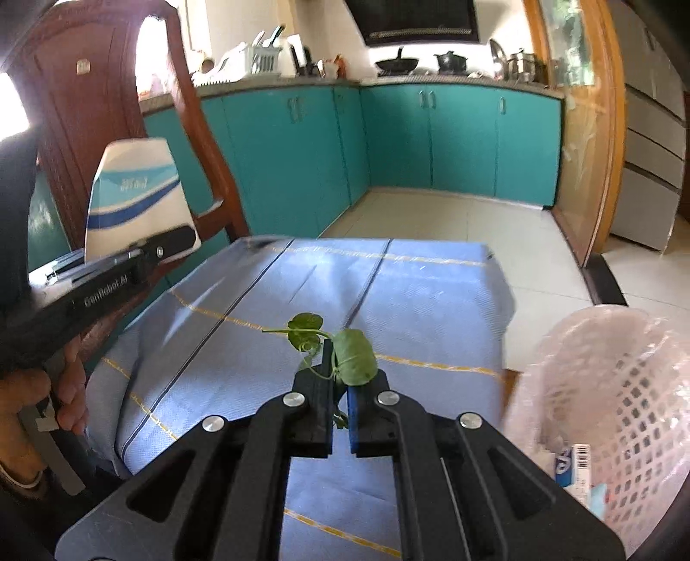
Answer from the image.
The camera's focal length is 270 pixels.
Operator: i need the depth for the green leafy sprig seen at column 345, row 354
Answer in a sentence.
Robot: Measured from the camera, the green leafy sprig seen at column 345, row 354 is 10.0 centimeters away.
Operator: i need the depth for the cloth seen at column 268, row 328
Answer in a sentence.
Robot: Measured from the camera, the cloth seen at column 268, row 328 is 28.5 centimeters away.
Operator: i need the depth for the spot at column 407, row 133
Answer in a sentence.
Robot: Measured from the camera, the spot at column 407, row 133 is 143.1 centimeters away.
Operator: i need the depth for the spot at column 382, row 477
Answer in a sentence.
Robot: Measured from the camera, the spot at column 382, row 477 is 14.1 centimeters away.
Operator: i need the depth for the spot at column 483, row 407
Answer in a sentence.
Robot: Measured from the camera, the spot at column 483, row 407 is 16.7 centimeters away.
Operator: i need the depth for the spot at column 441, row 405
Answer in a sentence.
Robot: Measured from the camera, the spot at column 441, row 405 is 17.8 centimeters away.
